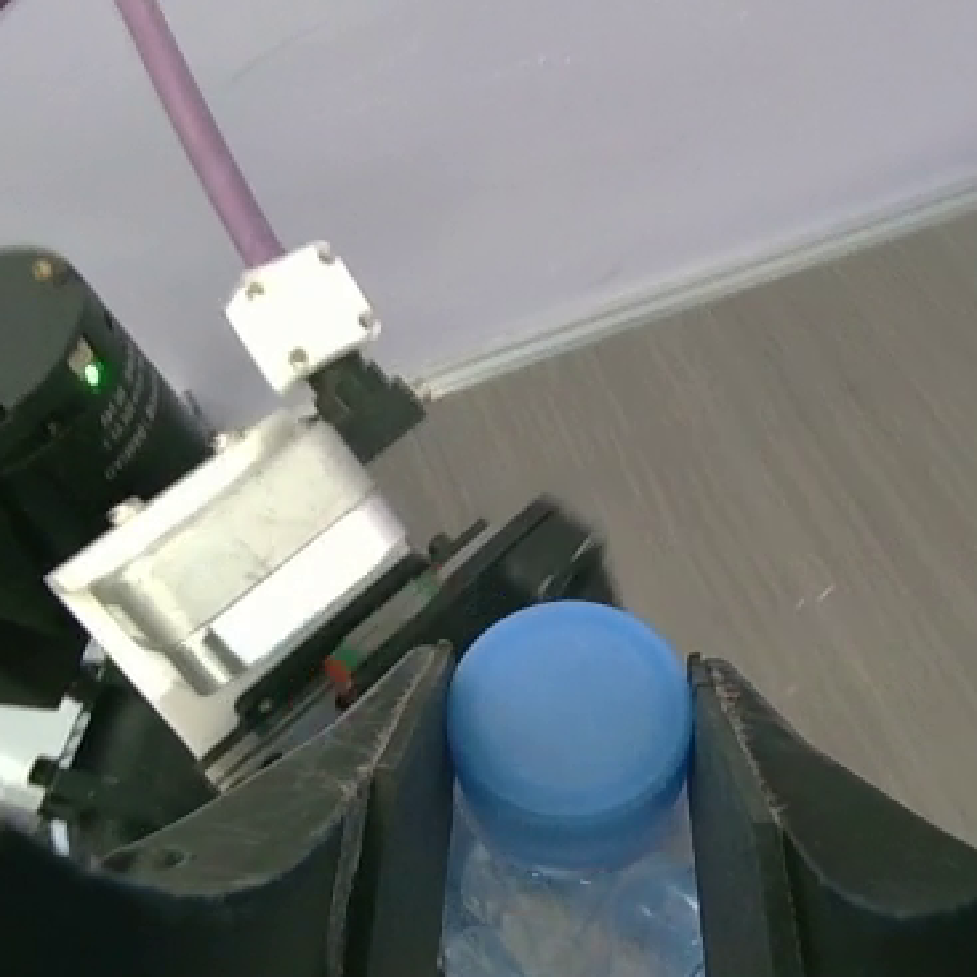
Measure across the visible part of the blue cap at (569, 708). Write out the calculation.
Real size: about 3.3 cm
Edge pixels: (569, 602), (569, 866)
Size in the image = 866 - 602 = 264 px
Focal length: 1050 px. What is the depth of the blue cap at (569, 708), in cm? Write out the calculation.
Depth = focal length * real size / size in the image = 1050 * 3.3 / 264 = 13.1 cm
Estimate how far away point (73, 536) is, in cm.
22.5
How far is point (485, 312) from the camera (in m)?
0.774
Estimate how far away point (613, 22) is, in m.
0.623
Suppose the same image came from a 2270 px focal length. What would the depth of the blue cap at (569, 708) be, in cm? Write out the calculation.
Depth = focal length * real size / size in the image = 2270 * 3.3 / 264 = 28.4 cm
